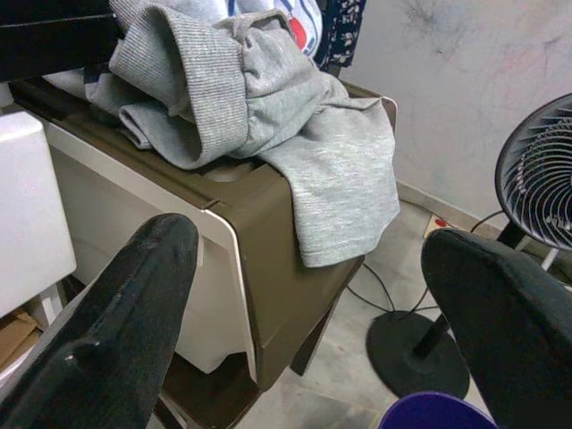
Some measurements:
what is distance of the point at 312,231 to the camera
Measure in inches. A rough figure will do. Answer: 11 inches.
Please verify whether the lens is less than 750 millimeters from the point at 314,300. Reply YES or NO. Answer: YES.
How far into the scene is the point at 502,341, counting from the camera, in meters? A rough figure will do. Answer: 0.07 meters.
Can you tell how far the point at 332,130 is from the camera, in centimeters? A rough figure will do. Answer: 33 centimeters.
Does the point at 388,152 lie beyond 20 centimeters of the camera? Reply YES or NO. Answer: YES.
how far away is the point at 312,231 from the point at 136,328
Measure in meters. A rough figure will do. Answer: 0.23 meters.
